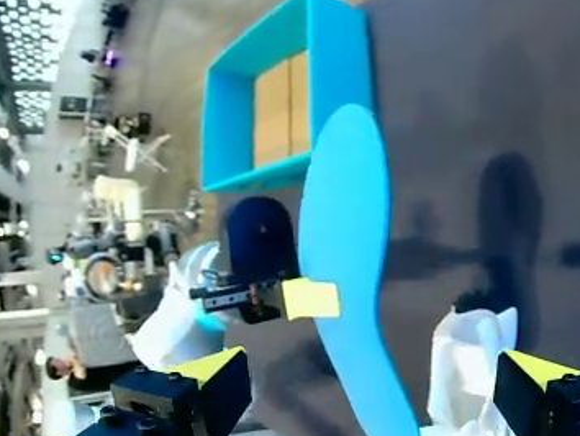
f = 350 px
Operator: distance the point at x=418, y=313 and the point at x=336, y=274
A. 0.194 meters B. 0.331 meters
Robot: B.
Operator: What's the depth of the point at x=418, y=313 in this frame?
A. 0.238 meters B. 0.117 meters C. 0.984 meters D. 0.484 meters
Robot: D.
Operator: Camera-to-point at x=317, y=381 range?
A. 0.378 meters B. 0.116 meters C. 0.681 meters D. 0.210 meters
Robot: C.
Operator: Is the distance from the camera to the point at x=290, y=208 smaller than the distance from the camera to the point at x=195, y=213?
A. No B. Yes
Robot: B.
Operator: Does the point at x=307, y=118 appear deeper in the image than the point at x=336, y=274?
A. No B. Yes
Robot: B.
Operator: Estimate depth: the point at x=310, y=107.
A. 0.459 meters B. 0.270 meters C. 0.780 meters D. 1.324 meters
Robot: A.
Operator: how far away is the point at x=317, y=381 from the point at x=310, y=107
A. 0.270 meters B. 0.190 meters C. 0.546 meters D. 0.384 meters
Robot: C.
